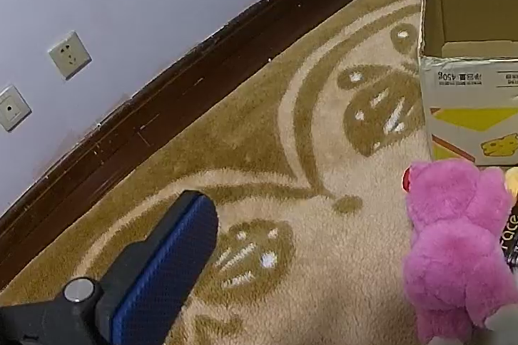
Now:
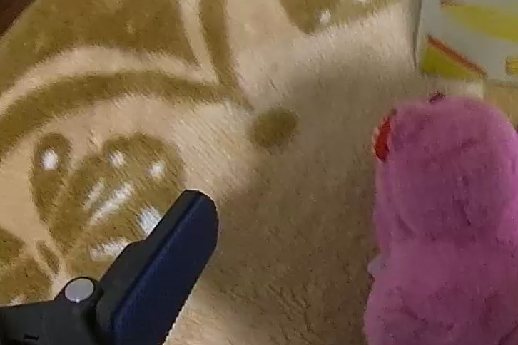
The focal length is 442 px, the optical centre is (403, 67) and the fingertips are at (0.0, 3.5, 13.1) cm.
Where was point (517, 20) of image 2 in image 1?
[473, 113]
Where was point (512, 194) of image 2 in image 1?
[476, 195]
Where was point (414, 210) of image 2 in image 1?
[424, 209]
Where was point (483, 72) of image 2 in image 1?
[471, 157]
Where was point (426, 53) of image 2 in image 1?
[434, 149]
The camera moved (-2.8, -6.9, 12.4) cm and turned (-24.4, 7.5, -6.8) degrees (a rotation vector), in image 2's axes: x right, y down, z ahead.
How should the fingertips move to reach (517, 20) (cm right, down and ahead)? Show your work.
In image 1: (473, 113)
Lens distortion: small
Without the rotation = (473, 113) rotated by (24.4, -7.5, 6.8) degrees = (421, -75)
Disparity in x = 421 - 517 = -96 px
Pixels from centre = 421 - 403 = 18 px
Depth = (focal length × move right - pixels from centre × move ahead) / disparity = (442 × (-2.8) - 18 × 12.4) / (-96) = (-1237.6 - 223.2) / (-96) = -1460.8 / (-96) = 15.2 cm
Right of the camera = (x - centre x) × depth / focal length = (517 - 403) × 15.2 / 442 = 3.9 cm
Down from the camera = (y - centre y) × depth / focal length = (20 - 67) × 15.2 / 442 = -1.6 cm
From the fingertips = (right, down, depth) - fingertips = (3.9, -1.6, 15.2) - (0.0, 3.5, 13.1) = (3.9, -5.1, 2.1) cm
If I closed now, would that point be between the fingertips? no
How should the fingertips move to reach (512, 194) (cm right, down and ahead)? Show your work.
In image 1: (476, 195)
Lens distortion: small
Without the rotation = (476, 195) rotated by (24.4, -7.5, 6.8) degrees = (411, 7)
Disparity in y = 7 - 194 = -187 px
Pixels from centre = 7 - 67 = -60 px
Depth = (focal length × move down - pixels from centre × move ahead) / disparity = (442 × (-6.9) - (-60) × 12.4) / (-187) = (-3049.8 - (-744)) / (-187) = -2305.8 / (-187) = 12.3 cm
Right of the camera ≈ 3.2 cm
Down from the camera ≈ 3.8 cm
From the fingertips = (right, down, depth) - fingertips = (3.2, 3.8, 12.3) - (0.0, 3.5, 13.1) = (3.2, 0.3, -0.8) cm
If I closed now, would that point be between the fingertips? maybe
